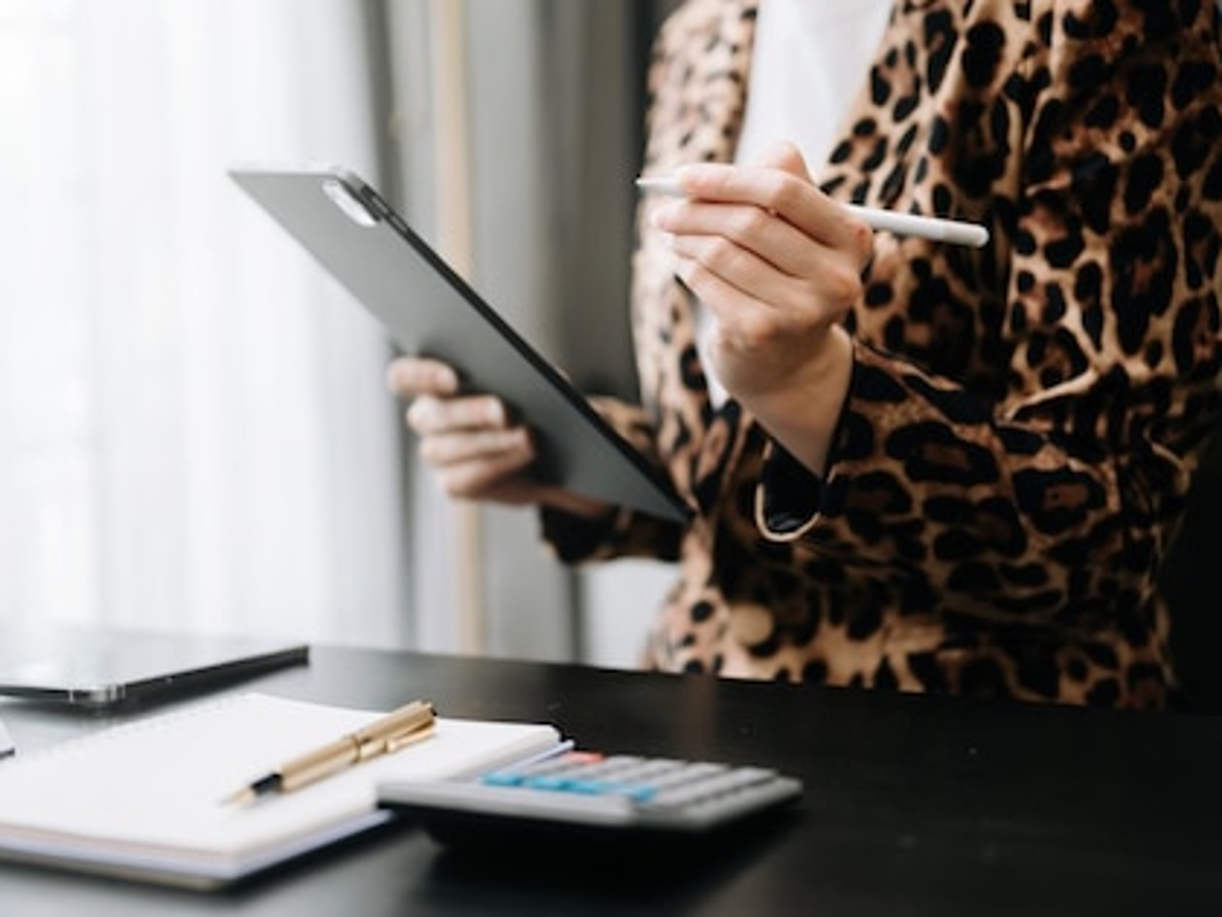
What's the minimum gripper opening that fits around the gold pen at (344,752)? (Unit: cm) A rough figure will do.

roughly 1 centimetre

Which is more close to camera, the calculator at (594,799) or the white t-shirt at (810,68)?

the calculator

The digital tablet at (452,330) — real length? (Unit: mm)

roughly 260 millimetres

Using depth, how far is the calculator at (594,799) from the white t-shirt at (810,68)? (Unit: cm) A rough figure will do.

roughly 69 centimetres

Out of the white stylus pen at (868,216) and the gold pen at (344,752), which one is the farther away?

the white stylus pen

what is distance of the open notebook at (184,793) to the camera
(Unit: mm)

roughly 972 millimetres

